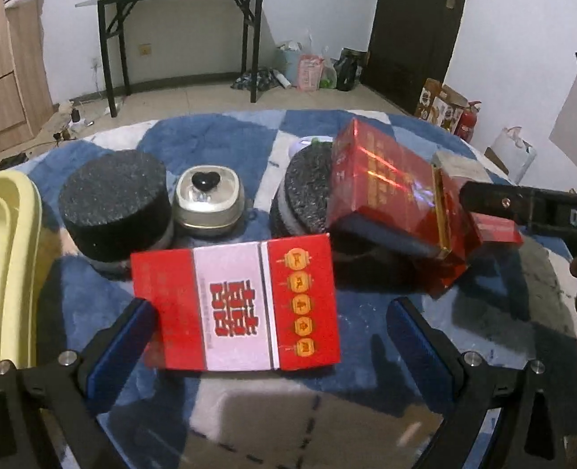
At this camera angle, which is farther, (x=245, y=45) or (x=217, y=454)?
(x=245, y=45)

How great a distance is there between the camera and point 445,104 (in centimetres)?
127.6

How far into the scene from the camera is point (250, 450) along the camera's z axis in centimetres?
11.1

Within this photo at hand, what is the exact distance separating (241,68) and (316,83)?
2.011 feet

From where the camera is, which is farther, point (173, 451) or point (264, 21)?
point (264, 21)

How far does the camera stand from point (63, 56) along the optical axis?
114.7 cm

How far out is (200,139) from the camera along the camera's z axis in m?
0.27

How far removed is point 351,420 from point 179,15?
2.18 metres

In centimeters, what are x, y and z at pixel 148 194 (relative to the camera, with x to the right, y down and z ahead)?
(-7.1, -2.0, 12.8)

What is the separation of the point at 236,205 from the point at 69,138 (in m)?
1.59

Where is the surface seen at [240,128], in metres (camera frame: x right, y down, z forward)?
(-0.051, -0.114, 0.285)

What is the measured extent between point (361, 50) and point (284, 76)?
35.45 inches

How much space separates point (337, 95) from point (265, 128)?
2.06 m

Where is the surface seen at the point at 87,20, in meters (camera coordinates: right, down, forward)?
(-1.325, -1.440, 1.057)

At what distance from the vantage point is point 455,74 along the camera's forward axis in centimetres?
148.0

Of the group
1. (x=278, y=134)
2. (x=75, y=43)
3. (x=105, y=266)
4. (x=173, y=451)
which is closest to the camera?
(x=173, y=451)

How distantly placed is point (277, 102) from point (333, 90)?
2.230 ft

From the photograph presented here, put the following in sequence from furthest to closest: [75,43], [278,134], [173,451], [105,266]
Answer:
1. [75,43]
2. [278,134]
3. [105,266]
4. [173,451]

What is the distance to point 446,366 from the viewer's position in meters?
0.07

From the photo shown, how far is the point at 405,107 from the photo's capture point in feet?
6.65

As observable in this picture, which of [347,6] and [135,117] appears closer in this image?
[135,117]

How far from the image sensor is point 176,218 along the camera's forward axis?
17.3 centimetres

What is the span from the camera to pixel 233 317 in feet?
0.36
